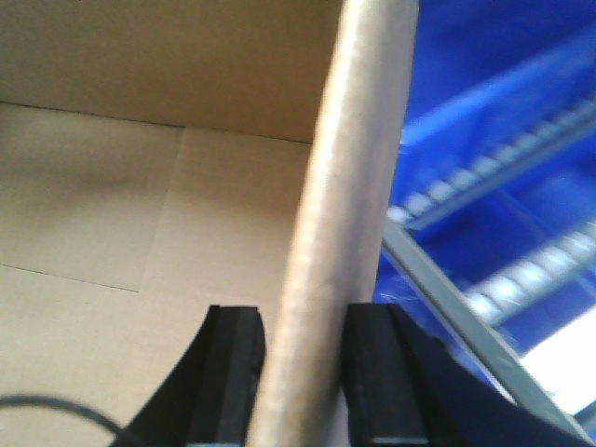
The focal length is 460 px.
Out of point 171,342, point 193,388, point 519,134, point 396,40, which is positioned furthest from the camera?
point 519,134

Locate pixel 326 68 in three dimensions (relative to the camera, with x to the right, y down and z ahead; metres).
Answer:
(0.016, -0.073, 0.242)

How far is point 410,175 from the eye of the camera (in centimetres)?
55.1

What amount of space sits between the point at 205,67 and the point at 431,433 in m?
0.25

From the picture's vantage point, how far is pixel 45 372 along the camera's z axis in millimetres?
314

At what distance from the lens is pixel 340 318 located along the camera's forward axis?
0.329 ft

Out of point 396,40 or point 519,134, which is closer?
point 396,40

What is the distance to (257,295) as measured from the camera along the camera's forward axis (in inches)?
12.07

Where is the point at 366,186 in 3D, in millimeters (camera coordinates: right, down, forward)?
(17, -5, 110)

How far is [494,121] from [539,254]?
0.17 metres

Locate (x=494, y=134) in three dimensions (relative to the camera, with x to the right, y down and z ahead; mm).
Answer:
(254, -94, 595)

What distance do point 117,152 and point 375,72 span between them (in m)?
0.30

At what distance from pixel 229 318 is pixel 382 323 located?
3.4 centimetres

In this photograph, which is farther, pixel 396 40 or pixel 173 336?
pixel 173 336

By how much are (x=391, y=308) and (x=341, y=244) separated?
2.2 centimetres

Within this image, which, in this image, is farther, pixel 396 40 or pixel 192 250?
pixel 192 250

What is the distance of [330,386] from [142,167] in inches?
11.76

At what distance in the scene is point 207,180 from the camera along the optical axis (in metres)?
0.34

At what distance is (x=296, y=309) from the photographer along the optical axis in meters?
0.09

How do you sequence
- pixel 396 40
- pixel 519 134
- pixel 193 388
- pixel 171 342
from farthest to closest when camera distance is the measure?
pixel 519 134 → pixel 171 342 → pixel 396 40 → pixel 193 388

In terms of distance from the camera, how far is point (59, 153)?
0.37 meters

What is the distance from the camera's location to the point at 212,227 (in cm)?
33.2

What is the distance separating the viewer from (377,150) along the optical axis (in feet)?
0.38
